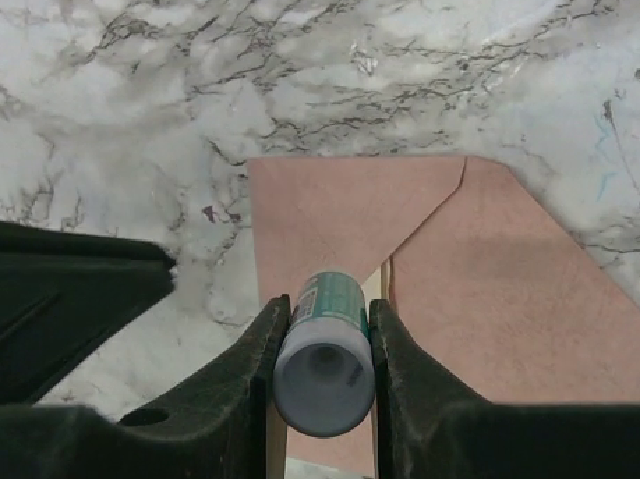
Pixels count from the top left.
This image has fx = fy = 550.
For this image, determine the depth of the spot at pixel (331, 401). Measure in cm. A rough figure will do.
About 11 centimeters.
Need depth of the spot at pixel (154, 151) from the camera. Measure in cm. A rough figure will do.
About 30 centimeters.
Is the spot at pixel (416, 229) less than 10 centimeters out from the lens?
No.
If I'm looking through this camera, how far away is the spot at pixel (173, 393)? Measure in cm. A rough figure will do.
About 9 centimeters.
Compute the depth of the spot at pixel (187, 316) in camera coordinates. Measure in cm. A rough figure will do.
About 32 centimeters.
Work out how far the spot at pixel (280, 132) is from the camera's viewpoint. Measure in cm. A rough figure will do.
About 26 centimeters.
